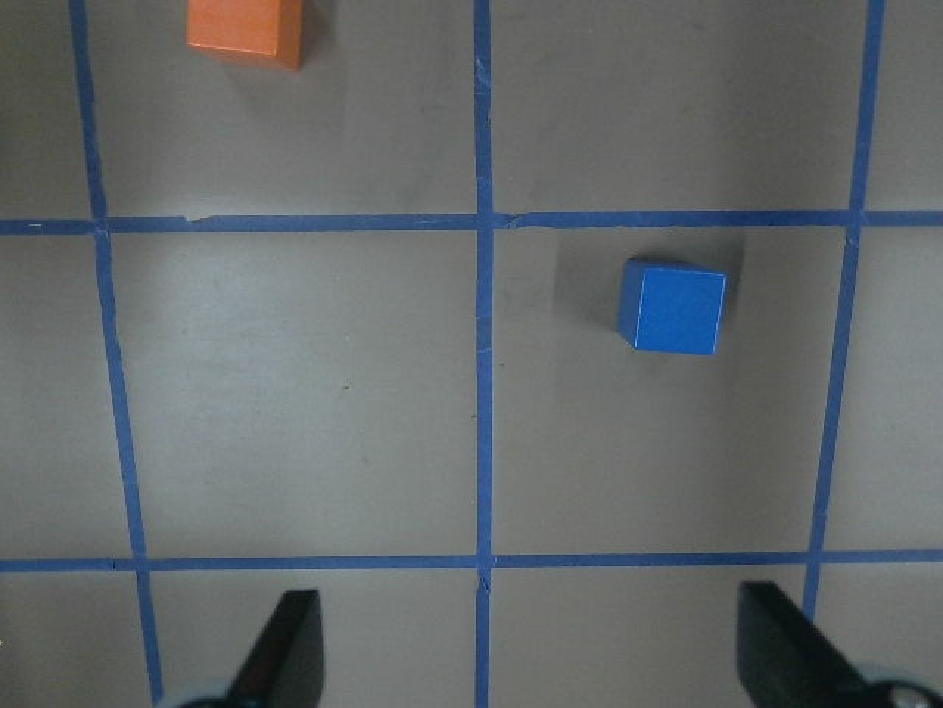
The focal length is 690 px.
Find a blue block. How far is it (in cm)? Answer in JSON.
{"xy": [672, 301], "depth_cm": 40.1}
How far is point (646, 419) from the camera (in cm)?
46.9
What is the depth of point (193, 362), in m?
0.458
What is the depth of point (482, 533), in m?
0.487
